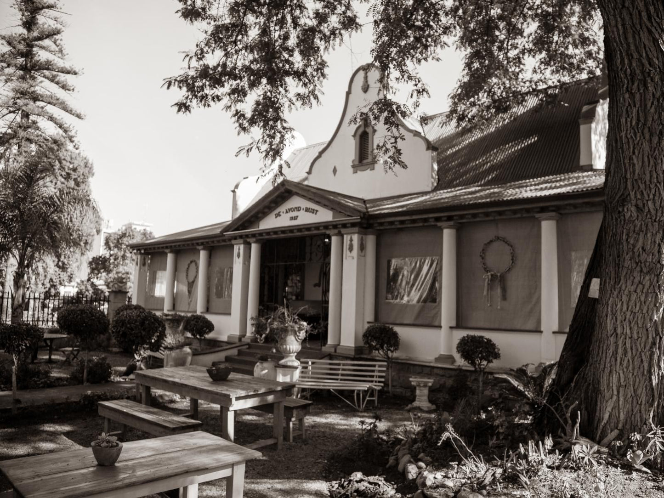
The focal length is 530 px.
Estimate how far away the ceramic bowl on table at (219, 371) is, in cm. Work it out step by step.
Opposite edges: (206, 370), (231, 370)
True size ≈ 36.1 cm
Size in the image = 231 - 206 = 25 px
Depth = focal length * true size / size in the image = 530 * 36.1 / 25 = 765.3 cm
